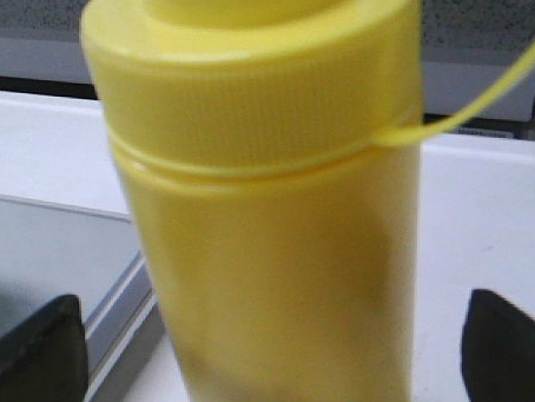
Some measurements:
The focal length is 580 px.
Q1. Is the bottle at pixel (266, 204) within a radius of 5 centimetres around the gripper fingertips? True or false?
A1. true

